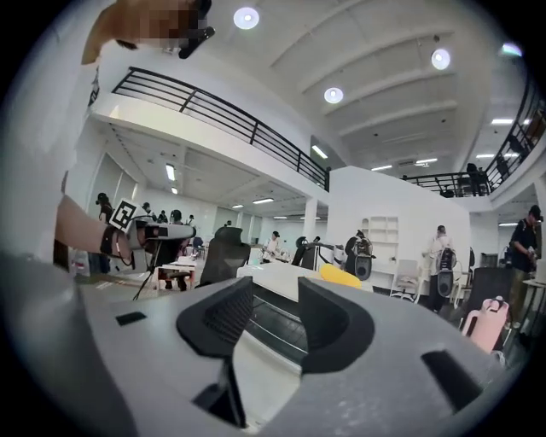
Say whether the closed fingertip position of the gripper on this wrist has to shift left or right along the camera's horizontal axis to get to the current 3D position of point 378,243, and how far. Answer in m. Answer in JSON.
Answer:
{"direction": "right", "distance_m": 2.630}

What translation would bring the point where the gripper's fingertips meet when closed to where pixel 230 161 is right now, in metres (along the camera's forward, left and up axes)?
(2.240, 0.846, 1.071)

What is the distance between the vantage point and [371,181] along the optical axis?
315.7cm

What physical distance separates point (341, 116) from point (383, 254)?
545.0cm

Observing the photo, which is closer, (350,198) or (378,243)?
(378,243)

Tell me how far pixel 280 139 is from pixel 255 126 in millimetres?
911

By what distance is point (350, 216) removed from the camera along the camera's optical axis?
349.4cm

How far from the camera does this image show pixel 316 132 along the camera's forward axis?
4311 mm

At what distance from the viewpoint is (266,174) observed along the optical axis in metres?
2.709

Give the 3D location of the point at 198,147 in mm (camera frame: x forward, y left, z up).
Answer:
(1838, 1280, 1119)

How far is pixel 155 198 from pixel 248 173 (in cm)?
490.3

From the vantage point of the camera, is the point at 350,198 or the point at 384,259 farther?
the point at 350,198

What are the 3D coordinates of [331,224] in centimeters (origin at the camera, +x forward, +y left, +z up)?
(399.4, -188.5, -35.0)

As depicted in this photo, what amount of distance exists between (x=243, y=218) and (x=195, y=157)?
15.176ft

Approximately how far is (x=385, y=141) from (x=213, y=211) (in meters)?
9.313

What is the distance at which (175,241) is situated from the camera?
252mm

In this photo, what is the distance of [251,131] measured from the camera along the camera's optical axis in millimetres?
2618

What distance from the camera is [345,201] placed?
370.5 cm

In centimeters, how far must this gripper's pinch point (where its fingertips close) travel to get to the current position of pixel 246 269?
35.6

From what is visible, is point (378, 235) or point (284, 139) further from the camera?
point (284, 139)

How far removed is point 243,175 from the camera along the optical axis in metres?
3.421

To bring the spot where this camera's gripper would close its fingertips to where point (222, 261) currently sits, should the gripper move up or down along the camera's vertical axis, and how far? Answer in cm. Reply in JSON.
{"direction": "down", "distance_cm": 41.8}

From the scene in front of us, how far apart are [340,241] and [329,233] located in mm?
498

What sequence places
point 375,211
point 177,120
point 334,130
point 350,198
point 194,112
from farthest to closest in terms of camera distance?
point 334,130 > point 350,198 > point 375,211 > point 194,112 > point 177,120

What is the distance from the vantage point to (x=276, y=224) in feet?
26.120

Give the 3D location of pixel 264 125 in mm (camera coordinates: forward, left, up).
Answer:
(2798, 229, 2189)

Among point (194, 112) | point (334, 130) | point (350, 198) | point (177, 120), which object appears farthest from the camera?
point (334, 130)
